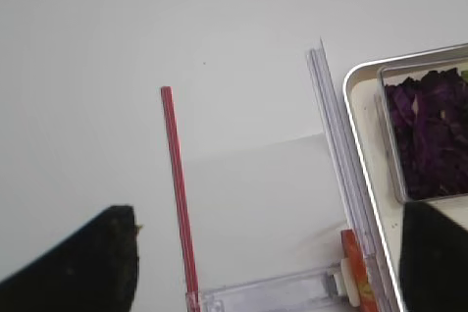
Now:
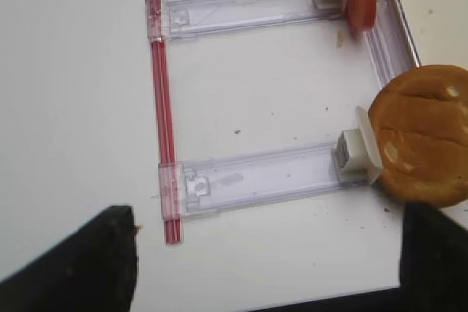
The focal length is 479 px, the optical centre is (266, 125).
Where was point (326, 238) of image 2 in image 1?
out of view
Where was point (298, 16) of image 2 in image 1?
[316, 303]
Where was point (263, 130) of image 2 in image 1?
out of view
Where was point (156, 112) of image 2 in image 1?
out of view
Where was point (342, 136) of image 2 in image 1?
out of view
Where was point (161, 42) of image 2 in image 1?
out of view
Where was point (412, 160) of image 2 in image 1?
out of view
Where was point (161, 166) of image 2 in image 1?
out of view
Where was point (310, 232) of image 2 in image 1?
out of view
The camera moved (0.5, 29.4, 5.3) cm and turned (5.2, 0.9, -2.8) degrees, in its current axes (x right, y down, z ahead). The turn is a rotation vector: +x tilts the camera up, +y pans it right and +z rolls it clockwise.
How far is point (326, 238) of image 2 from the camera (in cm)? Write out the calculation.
Same point in image 1: out of view, so can't triangulate
Estimated depth ≈ 31.4 cm
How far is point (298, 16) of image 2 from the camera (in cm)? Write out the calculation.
Same point in image 1: (316, 303)
Lens distortion: small
With the camera's turn undone = (316, 303) rotated by (-5.2, -0.9, 2.8) degrees = (300, 356)
Shift in y = 356 - 16 = 340 px
Pixels from centre = 356 - 125 = 231 px
Depth = (focal length · move down - pixels from centre · move ahead) / shift = (479 · 29.4 - 231 · 5.3) / 340 = (14082.6 - 1224.3) / 340 = 12858.3 / 340 = 37.8 cm
